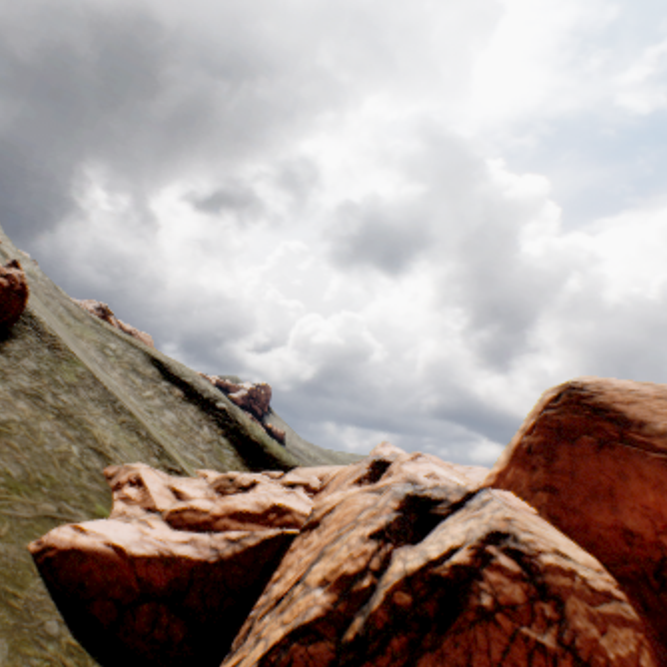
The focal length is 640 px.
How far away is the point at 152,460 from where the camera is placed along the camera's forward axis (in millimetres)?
37252

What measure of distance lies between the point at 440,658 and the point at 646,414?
32.7ft

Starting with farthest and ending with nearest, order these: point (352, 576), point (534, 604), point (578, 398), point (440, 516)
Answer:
1. point (578, 398)
2. point (440, 516)
3. point (352, 576)
4. point (534, 604)

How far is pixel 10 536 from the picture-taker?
917 inches

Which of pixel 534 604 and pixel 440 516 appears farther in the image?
pixel 440 516

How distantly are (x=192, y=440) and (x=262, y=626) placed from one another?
3817cm

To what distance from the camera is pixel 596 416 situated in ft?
71.7

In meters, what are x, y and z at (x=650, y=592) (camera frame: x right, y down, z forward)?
(8.39, 6.85, 19.64)

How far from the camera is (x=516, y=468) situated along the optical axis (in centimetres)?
2349

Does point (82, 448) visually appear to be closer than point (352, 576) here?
No

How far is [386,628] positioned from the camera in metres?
17.9

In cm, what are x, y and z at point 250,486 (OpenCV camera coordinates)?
(-420, 713, 3137)

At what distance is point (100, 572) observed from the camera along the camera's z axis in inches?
915

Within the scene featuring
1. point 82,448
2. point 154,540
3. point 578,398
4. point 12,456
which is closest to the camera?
point 578,398

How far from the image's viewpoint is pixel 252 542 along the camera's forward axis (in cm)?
2507

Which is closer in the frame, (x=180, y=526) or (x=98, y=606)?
(x=98, y=606)

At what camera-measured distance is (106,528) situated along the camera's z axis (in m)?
25.2

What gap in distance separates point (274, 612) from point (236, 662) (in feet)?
5.94

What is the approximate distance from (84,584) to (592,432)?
58.6 feet

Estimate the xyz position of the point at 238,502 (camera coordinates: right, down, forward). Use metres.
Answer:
(-4.46, 7.38, 29.35)

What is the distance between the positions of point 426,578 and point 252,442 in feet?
153

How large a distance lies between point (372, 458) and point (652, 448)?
1884 cm

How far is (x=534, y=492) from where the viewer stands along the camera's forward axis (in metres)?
22.3
